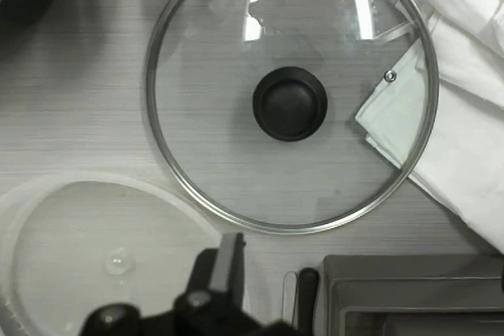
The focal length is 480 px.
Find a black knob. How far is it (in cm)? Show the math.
Position in the image: (290, 104)
Endpoints: (260, 128), (318, 80)
Span in pixels = √((318 − 260)² + (128 − 80)²) = 75 px
True span ≈ 5.9 cm
Depth = focal length × true span / span in pixels = 480 × 5.9 / 75 = 37.8 cm
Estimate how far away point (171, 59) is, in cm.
40.6
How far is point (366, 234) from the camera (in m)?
0.462
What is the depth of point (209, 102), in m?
0.418
